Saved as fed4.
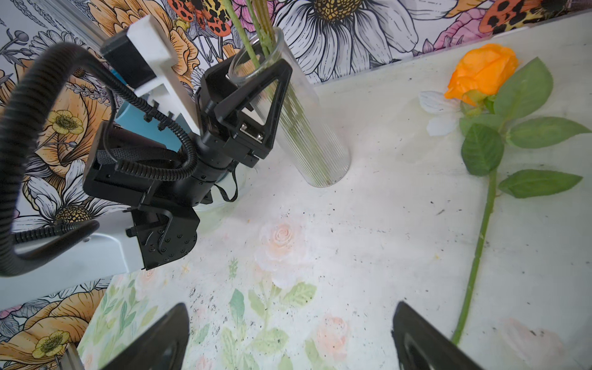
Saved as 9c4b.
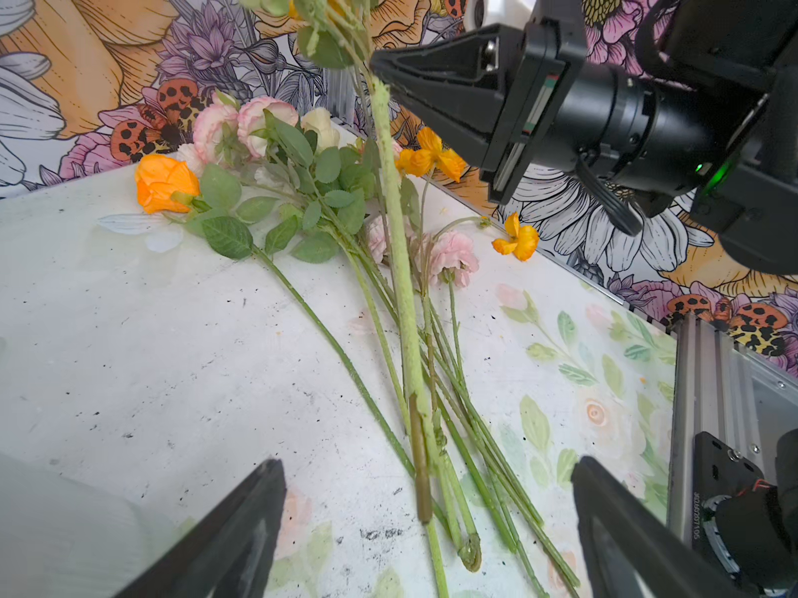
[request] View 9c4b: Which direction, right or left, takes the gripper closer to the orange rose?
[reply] left
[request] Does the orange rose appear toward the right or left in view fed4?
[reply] right
